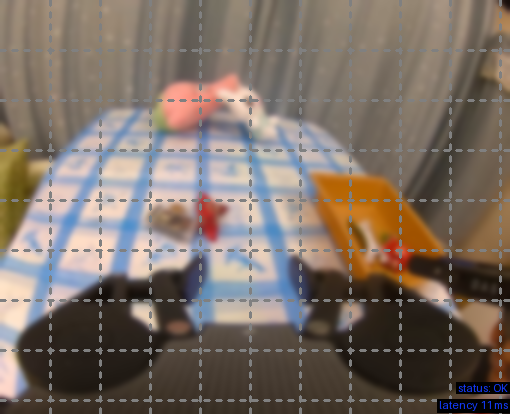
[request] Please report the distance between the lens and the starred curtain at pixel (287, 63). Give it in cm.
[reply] approx. 71.9 centimetres
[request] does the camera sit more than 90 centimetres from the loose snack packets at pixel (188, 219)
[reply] nope
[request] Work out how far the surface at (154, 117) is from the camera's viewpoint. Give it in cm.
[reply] approx. 57.8 centimetres
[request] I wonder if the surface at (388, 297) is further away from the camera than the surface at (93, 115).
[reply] nope
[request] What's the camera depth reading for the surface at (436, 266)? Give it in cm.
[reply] approx. 15.8 centimetres
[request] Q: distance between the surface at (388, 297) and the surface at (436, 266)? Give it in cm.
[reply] approx. 13.9 centimetres
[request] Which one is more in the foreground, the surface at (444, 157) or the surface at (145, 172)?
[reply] the surface at (145, 172)
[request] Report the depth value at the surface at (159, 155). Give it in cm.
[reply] approx. 51.6 centimetres
